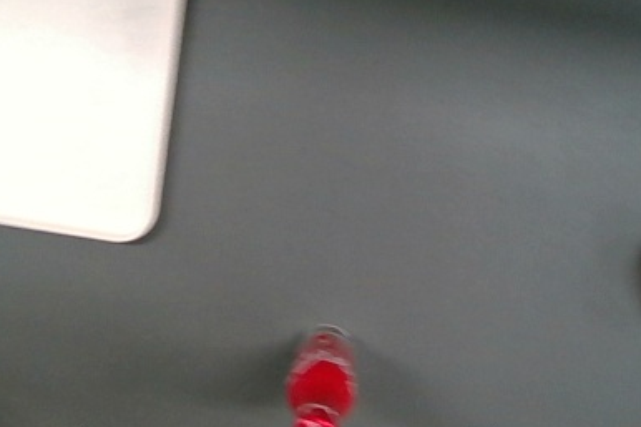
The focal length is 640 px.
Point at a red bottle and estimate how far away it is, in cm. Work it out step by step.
Position in the image: (321, 384)
Opposite edges: (288, 392), (356, 386)
Apparent size = sqrt((356 - 288)^2 + (392 - 386)^2) = 68 px
True size ≈ 5.5 cm
Distance from the camera = focal length * true size / apparent size = 640 * 5.5 / 68 = 51.8 cm
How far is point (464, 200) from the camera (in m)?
0.59
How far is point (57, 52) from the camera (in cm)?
59.5
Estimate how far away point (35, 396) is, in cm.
63.3
